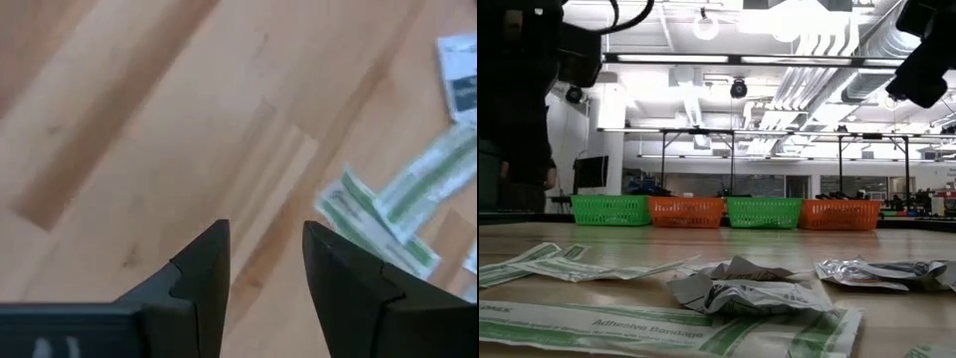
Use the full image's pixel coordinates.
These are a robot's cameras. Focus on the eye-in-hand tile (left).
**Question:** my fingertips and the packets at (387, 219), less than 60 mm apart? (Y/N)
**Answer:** N.

